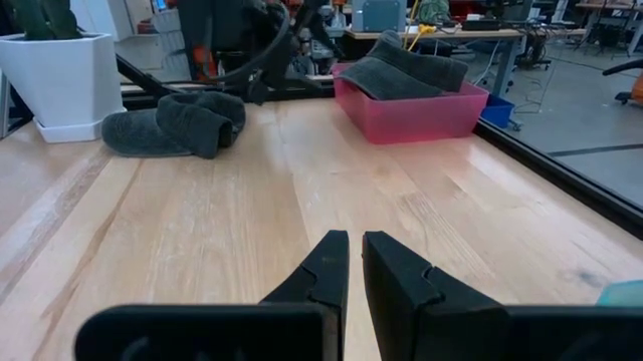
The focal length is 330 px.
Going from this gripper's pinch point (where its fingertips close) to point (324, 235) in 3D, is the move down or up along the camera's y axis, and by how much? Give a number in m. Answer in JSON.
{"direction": "down", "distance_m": 0.030}

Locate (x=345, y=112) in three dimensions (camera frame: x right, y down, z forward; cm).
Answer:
(4.1, -12.9, 59.9)

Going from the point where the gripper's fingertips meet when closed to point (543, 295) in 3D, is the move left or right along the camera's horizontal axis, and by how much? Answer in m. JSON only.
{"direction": "right", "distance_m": 0.159}

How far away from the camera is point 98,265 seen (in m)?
0.273

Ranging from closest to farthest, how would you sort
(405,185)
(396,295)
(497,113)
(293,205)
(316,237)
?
1. (396,295)
2. (316,237)
3. (293,205)
4. (405,185)
5. (497,113)

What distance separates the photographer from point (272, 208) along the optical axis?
346 millimetres

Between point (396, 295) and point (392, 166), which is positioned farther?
point (392, 166)

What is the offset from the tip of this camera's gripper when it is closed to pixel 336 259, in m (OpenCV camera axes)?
(-0.007, 0.000, -0.029)

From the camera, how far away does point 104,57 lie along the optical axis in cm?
46.7

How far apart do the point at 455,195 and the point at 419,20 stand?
7.797 feet

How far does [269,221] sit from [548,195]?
31.2 cm

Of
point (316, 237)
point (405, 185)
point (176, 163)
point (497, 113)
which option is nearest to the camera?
point (316, 237)

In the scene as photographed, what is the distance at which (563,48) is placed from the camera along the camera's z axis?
433.6 centimetres

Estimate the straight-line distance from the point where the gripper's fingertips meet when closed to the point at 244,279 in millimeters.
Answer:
180

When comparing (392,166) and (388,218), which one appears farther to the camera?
(392,166)

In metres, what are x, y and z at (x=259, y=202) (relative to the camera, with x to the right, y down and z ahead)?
(-0.068, 0.020, 0.355)

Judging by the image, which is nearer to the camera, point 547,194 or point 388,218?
point 388,218

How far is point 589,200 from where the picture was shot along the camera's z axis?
1.149 feet

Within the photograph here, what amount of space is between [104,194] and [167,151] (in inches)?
3.94

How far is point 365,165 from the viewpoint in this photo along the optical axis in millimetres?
427

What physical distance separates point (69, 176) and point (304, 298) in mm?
452

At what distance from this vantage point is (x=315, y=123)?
1.820ft

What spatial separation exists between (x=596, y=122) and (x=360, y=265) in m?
3.522

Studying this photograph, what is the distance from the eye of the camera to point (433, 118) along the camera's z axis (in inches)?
18.60

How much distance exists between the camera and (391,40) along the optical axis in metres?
0.533

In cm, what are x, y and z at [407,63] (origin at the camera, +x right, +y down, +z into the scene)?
(13.1, -18.6, 50.8)

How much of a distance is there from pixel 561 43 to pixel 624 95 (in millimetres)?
1502
